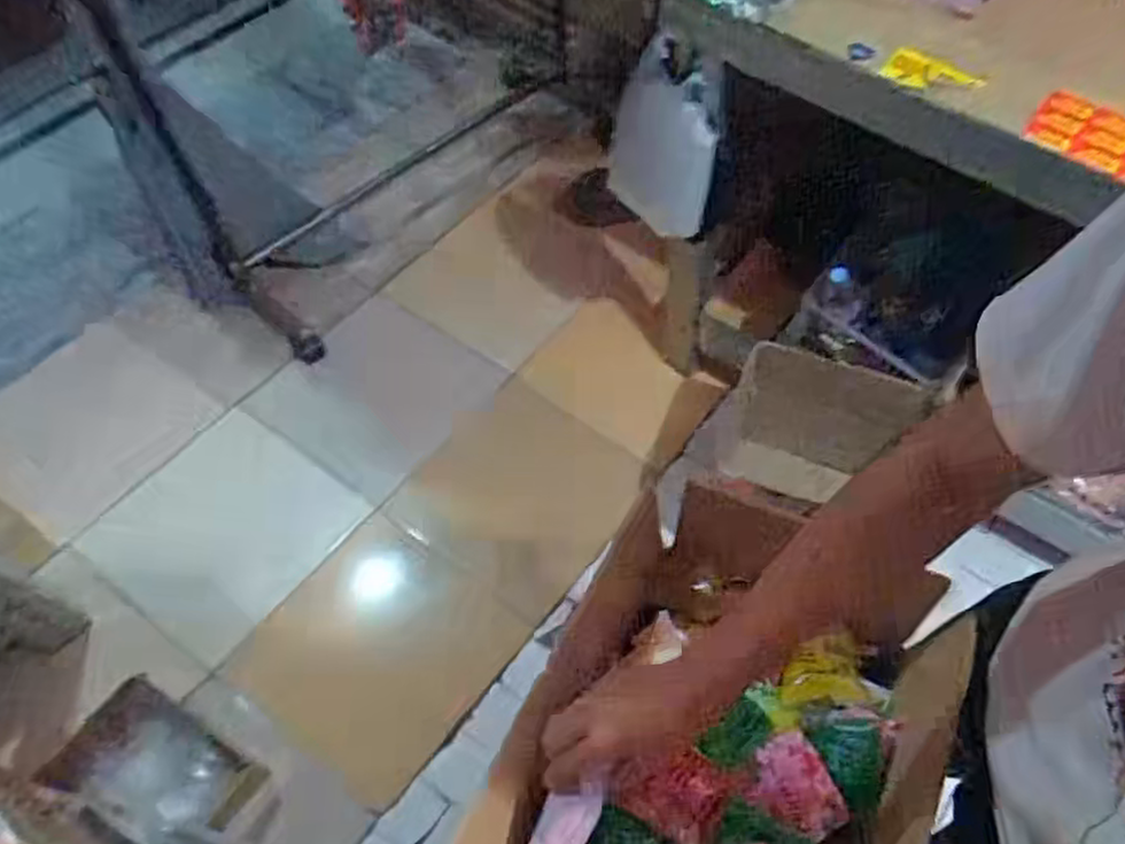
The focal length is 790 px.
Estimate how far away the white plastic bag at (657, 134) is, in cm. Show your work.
Opposite edges: (683, 44), (651, 230)
Real size ≈ 29.9 cm
Size in the image = sqrt((683 - 651)^2 + (230 - 44)^2) = 189 px
Depth = focal length * real size / size in the image = 790 * 29.9 / 189 = 125.0 cm
